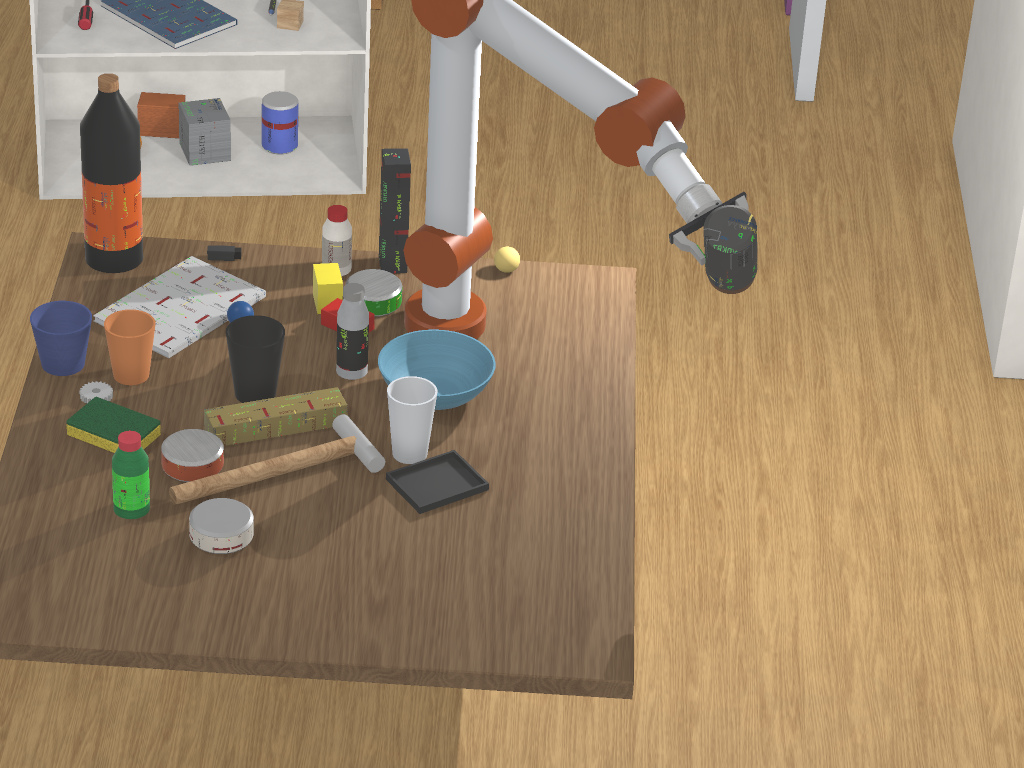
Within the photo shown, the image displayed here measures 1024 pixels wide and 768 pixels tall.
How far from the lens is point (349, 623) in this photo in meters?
3.709

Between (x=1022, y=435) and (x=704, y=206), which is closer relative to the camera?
(x=704, y=206)

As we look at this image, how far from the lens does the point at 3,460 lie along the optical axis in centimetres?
395.7

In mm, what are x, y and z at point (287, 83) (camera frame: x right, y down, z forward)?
(-464, -621, 5950)

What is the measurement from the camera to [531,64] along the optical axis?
3977mm

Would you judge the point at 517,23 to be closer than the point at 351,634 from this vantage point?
No

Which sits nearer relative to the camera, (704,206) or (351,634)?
(351,634)

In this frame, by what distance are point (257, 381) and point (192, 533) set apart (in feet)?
1.075

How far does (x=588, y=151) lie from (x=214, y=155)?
772mm

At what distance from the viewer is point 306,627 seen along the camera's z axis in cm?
369.8

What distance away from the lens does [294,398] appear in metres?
4.052

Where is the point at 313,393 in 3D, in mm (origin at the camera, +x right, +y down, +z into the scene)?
(-280, 13, 4064)

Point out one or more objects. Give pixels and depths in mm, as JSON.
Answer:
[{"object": "box", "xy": [275, 416], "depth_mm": 4014}, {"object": "can", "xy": [192, 455], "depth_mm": 3930}]

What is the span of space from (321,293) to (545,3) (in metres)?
2.356

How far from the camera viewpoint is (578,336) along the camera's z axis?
4.281 m

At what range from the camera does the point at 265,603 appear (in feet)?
12.248

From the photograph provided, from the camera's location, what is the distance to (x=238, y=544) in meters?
3.809

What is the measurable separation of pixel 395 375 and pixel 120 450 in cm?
48.8
